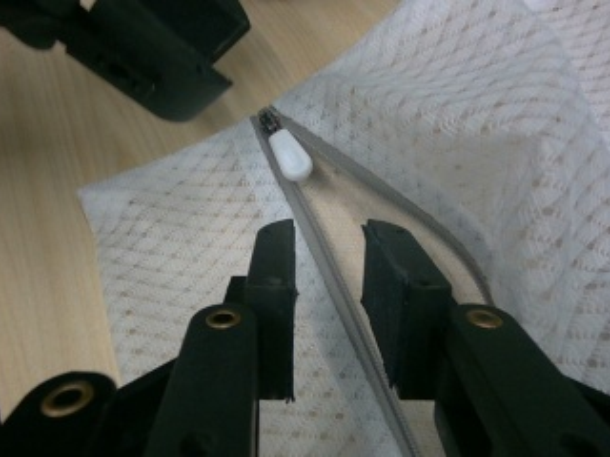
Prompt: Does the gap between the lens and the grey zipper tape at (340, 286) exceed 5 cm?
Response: yes

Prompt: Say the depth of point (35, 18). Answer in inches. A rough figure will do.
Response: 4 in

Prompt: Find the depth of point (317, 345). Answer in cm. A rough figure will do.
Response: 12 cm

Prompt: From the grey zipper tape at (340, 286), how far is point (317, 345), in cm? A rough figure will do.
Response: 2 cm

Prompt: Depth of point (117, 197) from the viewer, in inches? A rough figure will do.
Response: 6 in

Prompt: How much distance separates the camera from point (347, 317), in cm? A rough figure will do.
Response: 13 cm

